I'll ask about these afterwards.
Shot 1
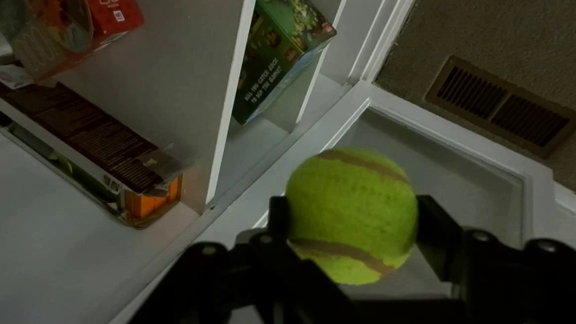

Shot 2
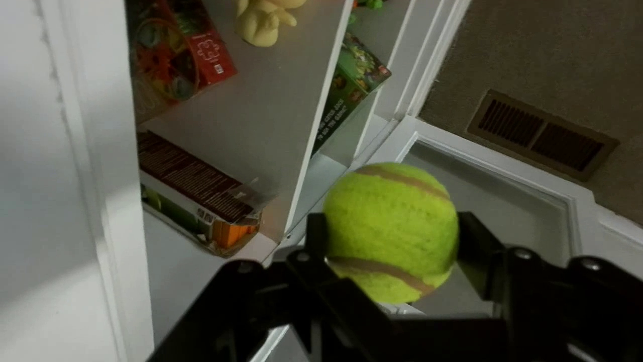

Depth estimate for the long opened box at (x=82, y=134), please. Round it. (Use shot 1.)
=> About 48 centimetres.
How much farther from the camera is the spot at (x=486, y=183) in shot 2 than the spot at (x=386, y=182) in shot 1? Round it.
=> 78 centimetres.
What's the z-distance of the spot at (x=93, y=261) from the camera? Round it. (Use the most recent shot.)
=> About 17 centimetres.
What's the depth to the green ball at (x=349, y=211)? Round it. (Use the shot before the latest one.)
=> About 14 centimetres.
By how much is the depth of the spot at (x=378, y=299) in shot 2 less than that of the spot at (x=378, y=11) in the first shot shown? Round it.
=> 69 centimetres.
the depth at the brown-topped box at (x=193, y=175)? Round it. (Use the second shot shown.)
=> About 55 centimetres.
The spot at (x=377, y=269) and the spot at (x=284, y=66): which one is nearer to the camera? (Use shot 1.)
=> The spot at (x=377, y=269).
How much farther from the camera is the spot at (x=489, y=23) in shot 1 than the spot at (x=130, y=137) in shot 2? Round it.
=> 67 centimetres.
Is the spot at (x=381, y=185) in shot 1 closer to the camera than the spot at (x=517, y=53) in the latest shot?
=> Yep.
